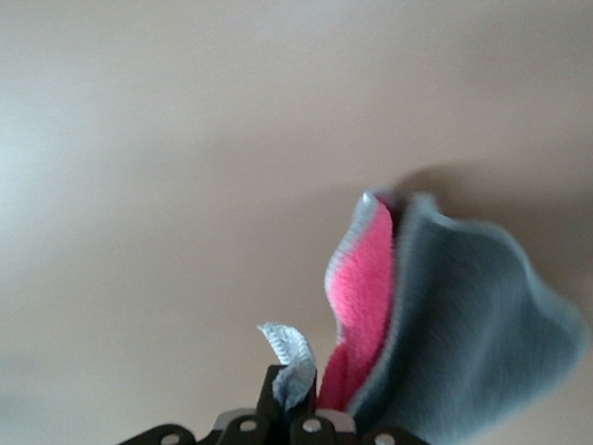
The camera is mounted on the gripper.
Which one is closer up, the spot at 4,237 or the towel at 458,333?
towel at 458,333

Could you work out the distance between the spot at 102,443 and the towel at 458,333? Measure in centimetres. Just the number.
53.6

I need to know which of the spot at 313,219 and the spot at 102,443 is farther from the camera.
spot at 102,443

